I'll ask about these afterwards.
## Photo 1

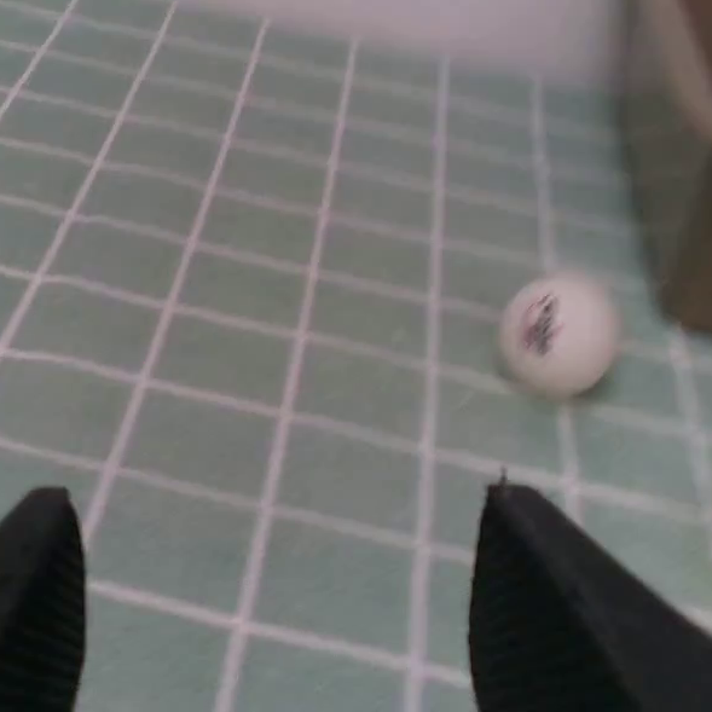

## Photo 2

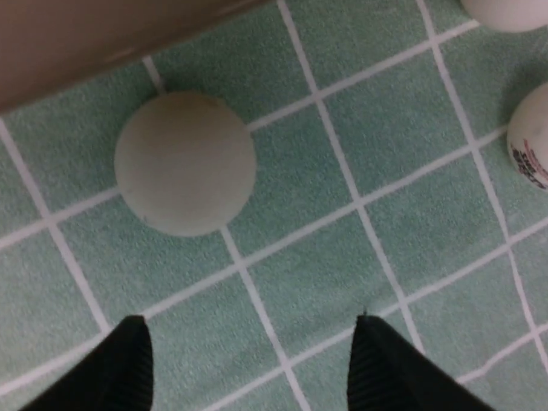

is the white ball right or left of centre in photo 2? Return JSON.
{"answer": "left"}
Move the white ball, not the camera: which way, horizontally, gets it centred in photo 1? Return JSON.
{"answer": "left"}
